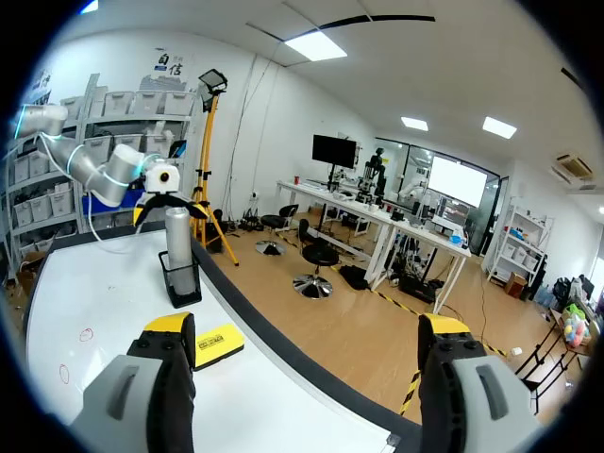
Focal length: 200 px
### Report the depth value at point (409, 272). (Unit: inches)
About 93.0 in.

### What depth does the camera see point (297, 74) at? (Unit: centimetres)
It's roughly 262.6 cm from the lens.

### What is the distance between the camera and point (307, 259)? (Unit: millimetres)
I'd estimate 1588 mm.

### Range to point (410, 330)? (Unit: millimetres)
I'd estimate 1382 mm.

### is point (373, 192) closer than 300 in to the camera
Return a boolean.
true

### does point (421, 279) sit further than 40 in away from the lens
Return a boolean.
true

